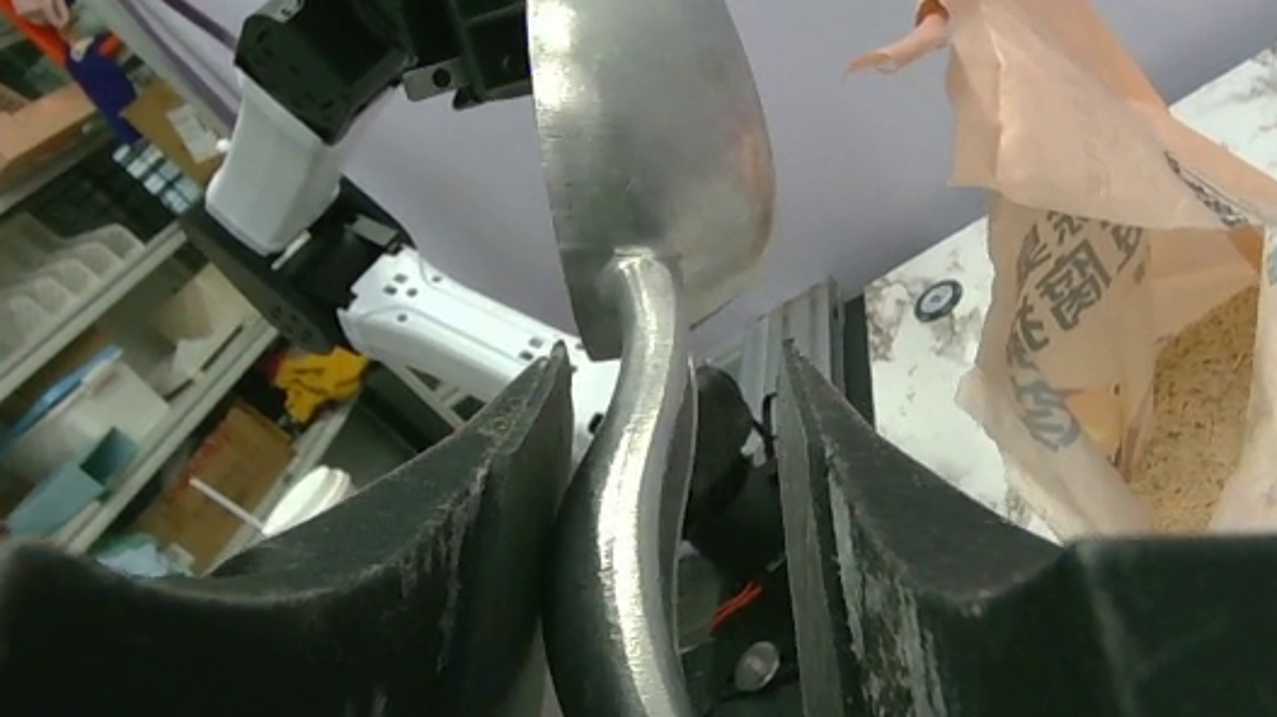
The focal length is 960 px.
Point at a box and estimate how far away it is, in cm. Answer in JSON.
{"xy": [241, 461], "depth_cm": 229.8}
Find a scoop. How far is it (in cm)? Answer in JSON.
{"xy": [655, 151], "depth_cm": 16.5}
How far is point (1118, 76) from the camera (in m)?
0.345
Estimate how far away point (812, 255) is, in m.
0.830
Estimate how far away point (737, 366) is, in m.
0.836
